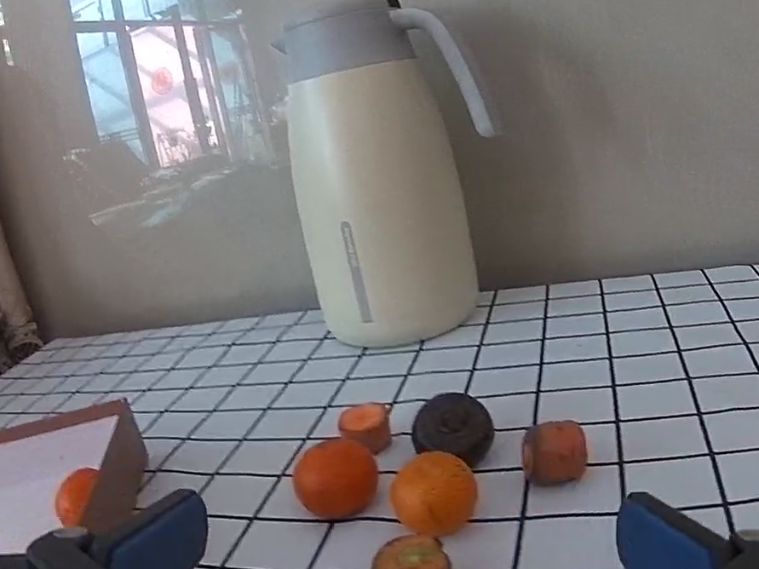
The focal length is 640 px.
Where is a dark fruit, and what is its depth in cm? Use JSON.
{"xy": [453, 425], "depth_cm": 32.2}
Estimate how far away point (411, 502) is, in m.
0.27
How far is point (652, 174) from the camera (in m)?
0.52
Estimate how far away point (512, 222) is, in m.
0.57
